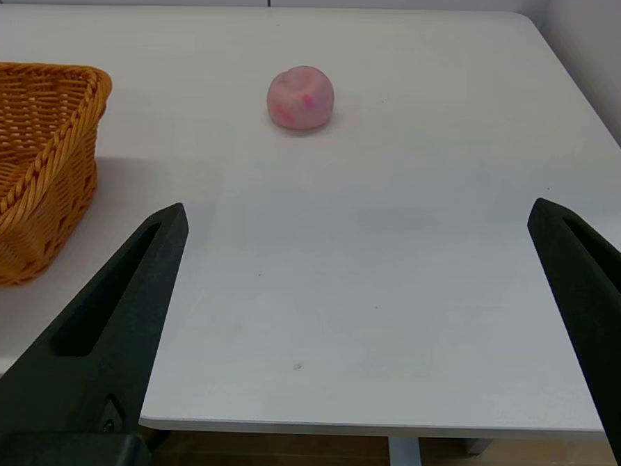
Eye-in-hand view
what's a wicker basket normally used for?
holding or carrying things

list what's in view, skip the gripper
wicker basket, pink round fruit-like object, white table

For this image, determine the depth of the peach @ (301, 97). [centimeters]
39.0

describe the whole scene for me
A white tabletop is seen between two dark gripper fingers. A pink, round, fruit-like object sits toward the back of the table, and part of an orange-brown woven basket shows at the left edge. The rest of the tabletop is mostly clear.

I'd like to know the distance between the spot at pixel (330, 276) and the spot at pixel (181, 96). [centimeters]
27.4

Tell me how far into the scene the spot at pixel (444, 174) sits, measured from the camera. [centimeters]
36.2

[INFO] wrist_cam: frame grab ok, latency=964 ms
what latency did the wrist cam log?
964 ms

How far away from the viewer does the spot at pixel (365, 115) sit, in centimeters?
42.5

